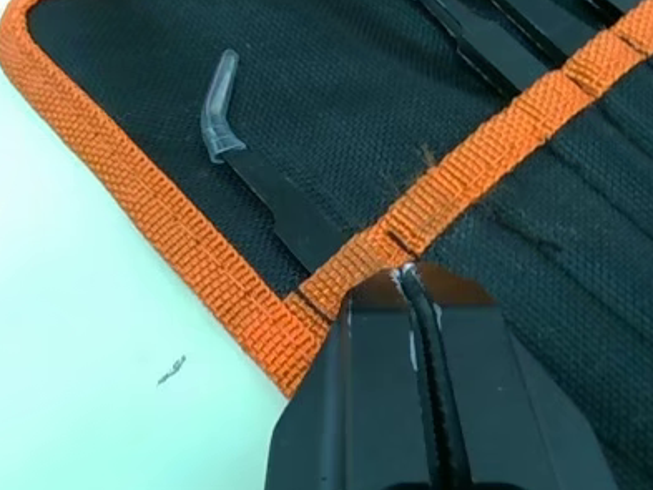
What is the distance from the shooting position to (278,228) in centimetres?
11.2

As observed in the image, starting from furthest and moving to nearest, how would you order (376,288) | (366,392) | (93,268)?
(93,268) > (376,288) > (366,392)

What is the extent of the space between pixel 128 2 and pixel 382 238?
0.089 meters

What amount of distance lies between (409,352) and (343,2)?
0.309 ft

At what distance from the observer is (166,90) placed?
5.09 inches

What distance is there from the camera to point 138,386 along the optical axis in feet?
0.348

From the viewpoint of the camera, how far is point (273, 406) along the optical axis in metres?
0.103

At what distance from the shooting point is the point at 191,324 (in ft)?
0.359

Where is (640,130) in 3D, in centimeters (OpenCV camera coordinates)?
(5.8, -2.1, 11.7)

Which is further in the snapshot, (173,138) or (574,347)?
(173,138)

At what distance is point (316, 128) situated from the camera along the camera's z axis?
122mm

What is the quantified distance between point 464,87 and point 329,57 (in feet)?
0.091

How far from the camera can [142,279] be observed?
113 mm

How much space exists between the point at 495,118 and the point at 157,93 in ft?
0.217

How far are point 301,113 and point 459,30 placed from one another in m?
0.037

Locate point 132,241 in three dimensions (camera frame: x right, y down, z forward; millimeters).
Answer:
(-35, -1, 116)

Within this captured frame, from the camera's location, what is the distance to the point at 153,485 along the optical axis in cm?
9.9

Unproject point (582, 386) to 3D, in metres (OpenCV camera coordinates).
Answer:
(0.038, 0.021, 0.095)

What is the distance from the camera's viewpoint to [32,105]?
0.420 feet

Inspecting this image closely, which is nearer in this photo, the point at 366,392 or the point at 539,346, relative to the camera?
the point at 366,392

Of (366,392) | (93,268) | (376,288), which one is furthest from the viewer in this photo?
(93,268)

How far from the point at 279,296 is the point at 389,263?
0.019 metres

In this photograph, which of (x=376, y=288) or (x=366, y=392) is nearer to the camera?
(x=366, y=392)
